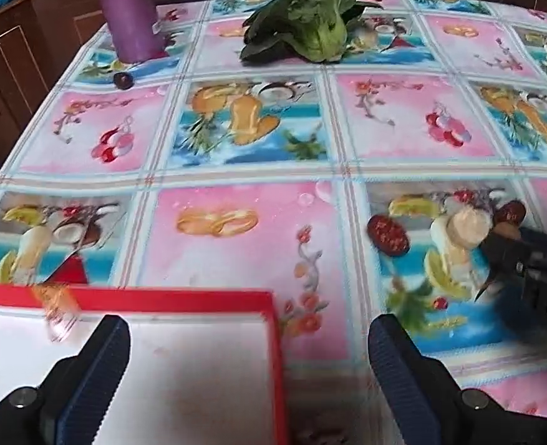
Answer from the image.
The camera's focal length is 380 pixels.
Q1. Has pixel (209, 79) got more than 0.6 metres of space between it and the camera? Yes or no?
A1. No

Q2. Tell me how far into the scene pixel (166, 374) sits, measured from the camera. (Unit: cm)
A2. 18.1 centimetres

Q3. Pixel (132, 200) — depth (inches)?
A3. 10.4 inches

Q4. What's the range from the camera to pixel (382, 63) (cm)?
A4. 36.8 centimetres

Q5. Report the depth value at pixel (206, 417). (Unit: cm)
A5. 16.8 centimetres

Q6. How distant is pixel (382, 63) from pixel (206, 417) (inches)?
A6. 14.2 inches

